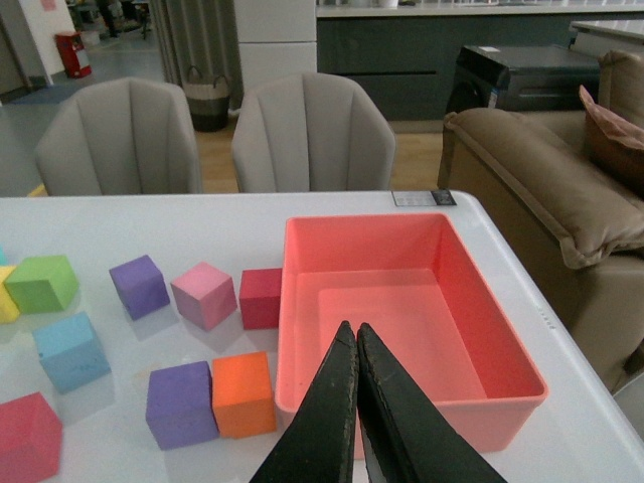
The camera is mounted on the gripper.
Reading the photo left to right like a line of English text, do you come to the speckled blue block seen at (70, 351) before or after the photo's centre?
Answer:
before
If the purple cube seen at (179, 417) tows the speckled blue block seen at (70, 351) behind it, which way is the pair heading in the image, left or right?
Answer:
right
